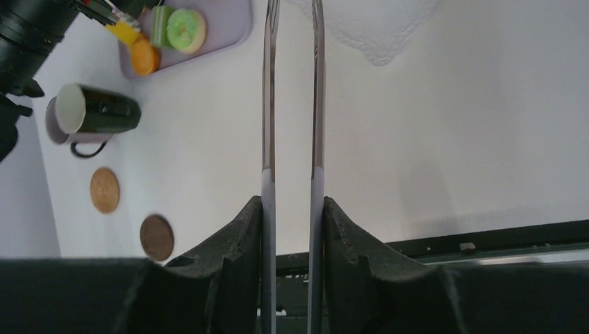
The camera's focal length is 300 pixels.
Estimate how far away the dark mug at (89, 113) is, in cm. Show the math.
Actual span ≈ 10.8 cm
Edges: (63, 132), (117, 94)
Span in the image = √((117 - 63)² + (132 - 94)²) = 66 px
Distance = focal length · actual span / span in the image = 300 · 10.8 / 66 = 49.1 cm
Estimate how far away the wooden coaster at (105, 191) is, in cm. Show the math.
Actual span ≈ 9.9 cm
Edges: (105, 167), (105, 213)
Span in the image = 213 - 167 = 46 px
Distance = focal length · actual span / span in the image = 300 · 9.9 / 46 = 64.6 cm
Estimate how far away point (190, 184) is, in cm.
52.8
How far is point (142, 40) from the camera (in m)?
0.523
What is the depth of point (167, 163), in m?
0.551
